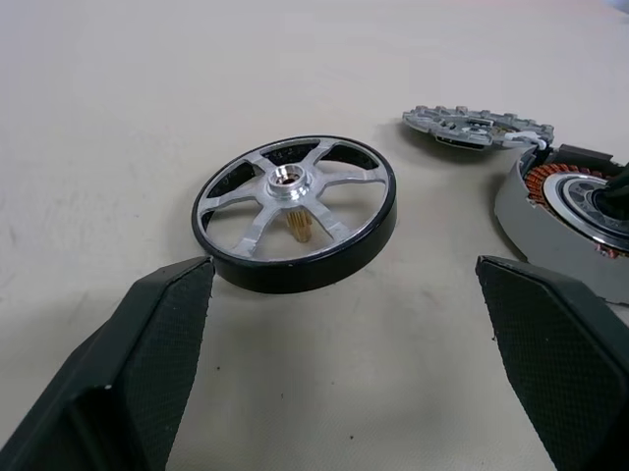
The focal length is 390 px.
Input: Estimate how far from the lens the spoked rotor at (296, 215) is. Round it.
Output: 16 centimetres
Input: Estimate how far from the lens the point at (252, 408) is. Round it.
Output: 12 centimetres
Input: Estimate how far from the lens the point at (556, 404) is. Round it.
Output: 7 centimetres
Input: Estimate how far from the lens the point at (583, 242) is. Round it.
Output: 15 centimetres
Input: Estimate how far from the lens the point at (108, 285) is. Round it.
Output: 16 centimetres
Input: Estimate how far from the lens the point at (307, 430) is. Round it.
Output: 12 centimetres
